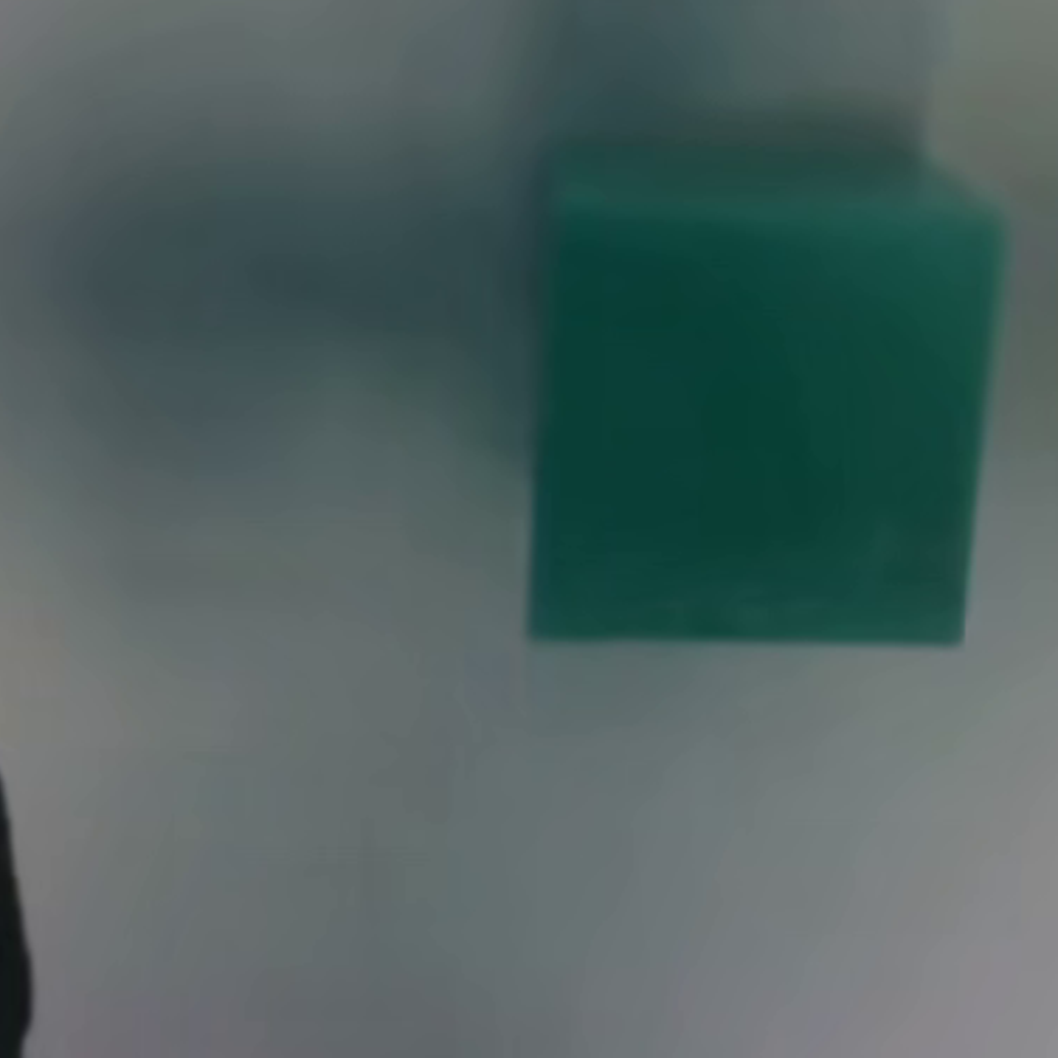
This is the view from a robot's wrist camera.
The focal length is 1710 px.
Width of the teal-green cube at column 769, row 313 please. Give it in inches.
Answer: 1.6
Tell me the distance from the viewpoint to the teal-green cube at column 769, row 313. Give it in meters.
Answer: 0.160
